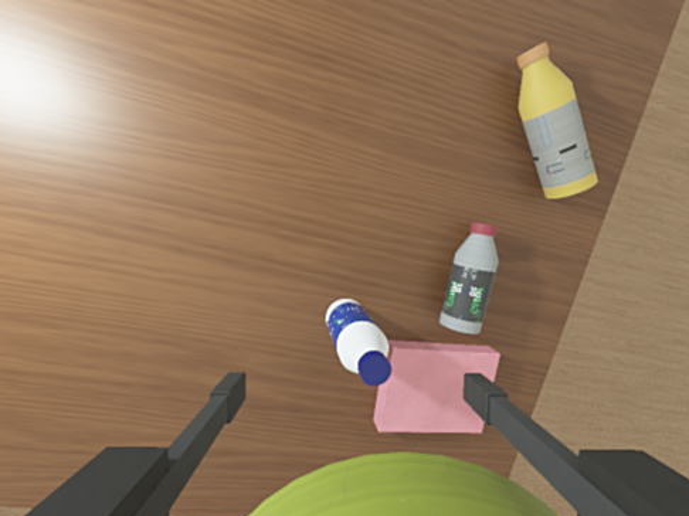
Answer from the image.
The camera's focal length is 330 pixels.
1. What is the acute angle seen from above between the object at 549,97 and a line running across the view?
64°.
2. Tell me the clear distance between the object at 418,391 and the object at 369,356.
42 mm.
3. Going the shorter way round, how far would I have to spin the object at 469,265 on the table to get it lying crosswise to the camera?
80°.
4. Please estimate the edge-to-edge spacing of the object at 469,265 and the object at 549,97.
82 mm.
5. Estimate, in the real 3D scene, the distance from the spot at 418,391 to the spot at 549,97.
390 mm.
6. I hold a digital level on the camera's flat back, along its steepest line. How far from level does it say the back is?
14°.
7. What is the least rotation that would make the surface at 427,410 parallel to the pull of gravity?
90°.
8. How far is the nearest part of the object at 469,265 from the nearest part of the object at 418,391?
35 mm.
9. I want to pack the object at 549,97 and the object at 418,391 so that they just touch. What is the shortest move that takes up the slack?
217 mm.
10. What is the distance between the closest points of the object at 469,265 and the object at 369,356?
98 mm.
